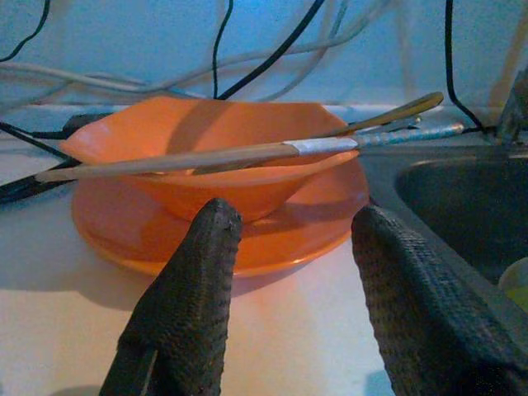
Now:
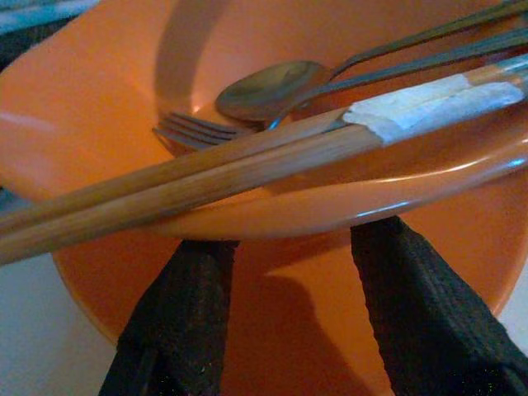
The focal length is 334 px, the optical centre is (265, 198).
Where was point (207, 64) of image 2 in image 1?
[183, 137]
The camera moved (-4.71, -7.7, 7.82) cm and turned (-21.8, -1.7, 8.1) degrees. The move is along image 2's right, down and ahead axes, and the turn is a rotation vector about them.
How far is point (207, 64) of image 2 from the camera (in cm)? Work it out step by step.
In image 1: (183, 137)
Lens distortion: small
With the camera's turn undone = (183, 137) rotated by (21.8, 1.7, -8.1) degrees = (163, 4)
Shift in y = 4 - 64 = -60 px
Pixels from centre = 4 - 198 = -194 px
Depth = (focal length * move down - pixels from centre * move ahead) / shift = (334 * (-7.7) - (-194) * 7.82) / (-60) = (-2571.8 - (-1517.08)) / (-60) = -1054.72 / (-60) = 17.6 cm
